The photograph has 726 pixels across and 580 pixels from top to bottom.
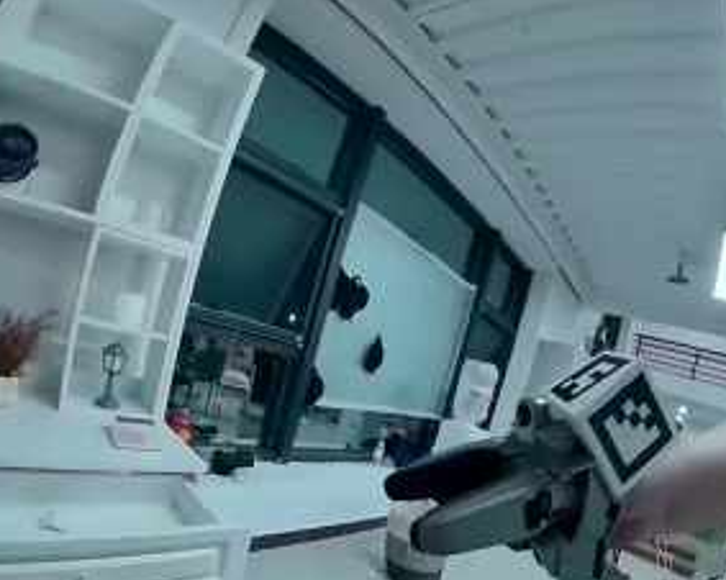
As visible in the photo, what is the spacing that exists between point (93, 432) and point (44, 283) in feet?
1.835

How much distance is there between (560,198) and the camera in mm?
3225

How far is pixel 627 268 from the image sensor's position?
3.786m

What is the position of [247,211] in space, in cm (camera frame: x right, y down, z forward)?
(-57.8, -41.4, 200.5)

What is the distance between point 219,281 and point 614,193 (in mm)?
2897

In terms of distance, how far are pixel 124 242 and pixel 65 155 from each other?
367mm

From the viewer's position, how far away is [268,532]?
5.334 feet

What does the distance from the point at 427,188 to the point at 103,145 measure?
2281 millimetres

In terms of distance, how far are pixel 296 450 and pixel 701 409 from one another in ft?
19.940

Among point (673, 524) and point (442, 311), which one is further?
point (442, 311)

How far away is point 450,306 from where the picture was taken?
10.664 feet

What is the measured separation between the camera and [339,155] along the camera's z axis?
2.450 m

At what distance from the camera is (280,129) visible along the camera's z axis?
84.74 inches

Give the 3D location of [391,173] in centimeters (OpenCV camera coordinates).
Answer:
(18.8, -79.5, 272.6)

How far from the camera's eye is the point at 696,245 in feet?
9.448

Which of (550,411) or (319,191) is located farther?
(319,191)

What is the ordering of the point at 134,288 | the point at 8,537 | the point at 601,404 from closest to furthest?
1. the point at 601,404
2. the point at 8,537
3. the point at 134,288

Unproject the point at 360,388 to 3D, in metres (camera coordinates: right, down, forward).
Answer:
(-0.016, 0.660, 2.567)

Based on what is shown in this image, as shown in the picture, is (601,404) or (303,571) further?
(303,571)

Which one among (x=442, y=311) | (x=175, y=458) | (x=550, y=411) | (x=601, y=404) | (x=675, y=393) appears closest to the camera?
(x=601, y=404)

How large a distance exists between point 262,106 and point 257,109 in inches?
1.54

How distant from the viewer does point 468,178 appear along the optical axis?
2.995m

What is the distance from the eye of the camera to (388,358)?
2.747m
